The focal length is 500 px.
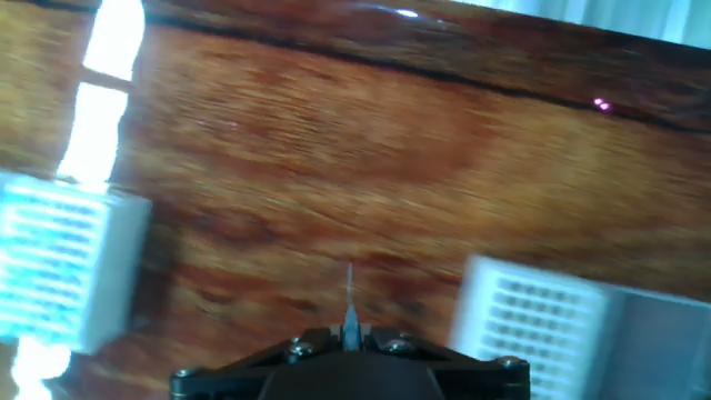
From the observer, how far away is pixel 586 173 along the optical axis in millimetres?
413

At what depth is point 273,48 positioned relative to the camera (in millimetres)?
424

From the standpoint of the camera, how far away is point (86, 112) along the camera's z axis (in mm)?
434

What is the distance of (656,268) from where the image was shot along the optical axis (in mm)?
412

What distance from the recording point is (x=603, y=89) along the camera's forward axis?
1.350 ft

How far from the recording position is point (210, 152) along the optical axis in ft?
1.407

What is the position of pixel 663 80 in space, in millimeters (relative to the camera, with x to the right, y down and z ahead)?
(247, -93, 409)

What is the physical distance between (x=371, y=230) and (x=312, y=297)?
2.99 inches

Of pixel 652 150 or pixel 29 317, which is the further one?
pixel 652 150

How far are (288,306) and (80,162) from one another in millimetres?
217

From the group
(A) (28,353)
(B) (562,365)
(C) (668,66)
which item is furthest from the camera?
(A) (28,353)

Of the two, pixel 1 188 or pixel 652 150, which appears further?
pixel 652 150

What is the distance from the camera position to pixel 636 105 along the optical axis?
1.347 feet

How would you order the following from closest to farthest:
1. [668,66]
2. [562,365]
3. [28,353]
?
[562,365], [668,66], [28,353]

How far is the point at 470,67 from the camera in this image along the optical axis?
41.7 cm

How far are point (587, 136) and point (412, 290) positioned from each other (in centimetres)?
19.2

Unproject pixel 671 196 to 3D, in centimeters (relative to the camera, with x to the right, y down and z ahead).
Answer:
(25.4, 0.0, 41.0)

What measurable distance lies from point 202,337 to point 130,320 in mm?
65

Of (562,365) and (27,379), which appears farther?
(27,379)

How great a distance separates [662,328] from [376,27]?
0.331m

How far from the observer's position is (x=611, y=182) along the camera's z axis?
0.413m

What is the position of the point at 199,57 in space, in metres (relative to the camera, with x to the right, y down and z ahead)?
(-0.135, -0.117, 0.428)

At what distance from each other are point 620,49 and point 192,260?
1.301 ft
